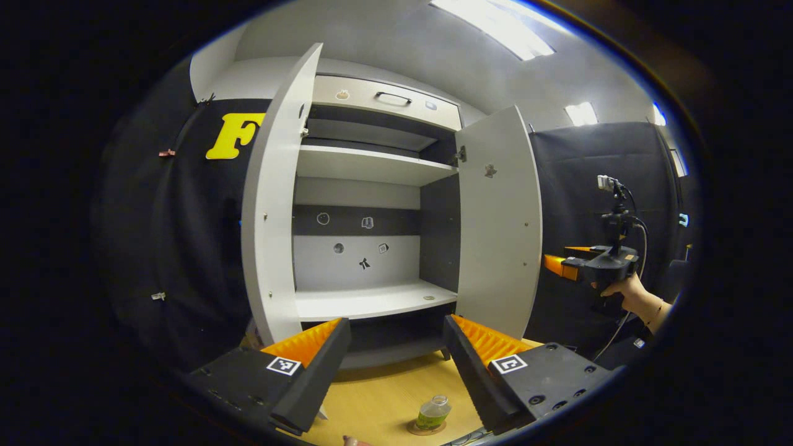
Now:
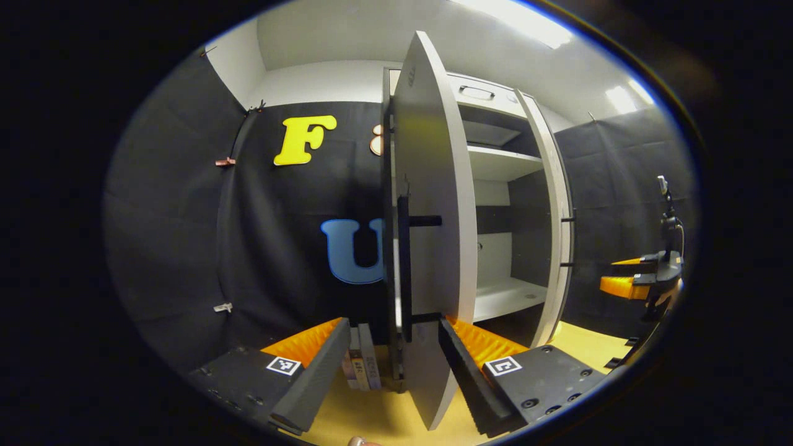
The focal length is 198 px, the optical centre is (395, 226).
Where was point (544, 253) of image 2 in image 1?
[452, 255]
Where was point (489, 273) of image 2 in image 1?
[394, 273]
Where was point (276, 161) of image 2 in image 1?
[208, 155]
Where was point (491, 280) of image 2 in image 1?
[395, 280]
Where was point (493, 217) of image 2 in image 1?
[401, 220]
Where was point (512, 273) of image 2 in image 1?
[420, 274]
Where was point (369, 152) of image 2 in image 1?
hidden
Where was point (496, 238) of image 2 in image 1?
[404, 240]
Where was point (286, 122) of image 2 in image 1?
[225, 117]
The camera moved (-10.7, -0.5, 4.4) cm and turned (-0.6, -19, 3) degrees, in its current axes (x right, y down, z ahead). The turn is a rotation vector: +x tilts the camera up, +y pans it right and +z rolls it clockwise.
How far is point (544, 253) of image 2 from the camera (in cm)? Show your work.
In image 1: (452, 255)
Lens distortion: too large to triangulate
Depth by eye ≈ 51.1 cm
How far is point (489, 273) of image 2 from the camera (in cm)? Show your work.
In image 1: (394, 273)
Lens distortion: too large to triangulate
Depth by eye ≈ 68.9 cm
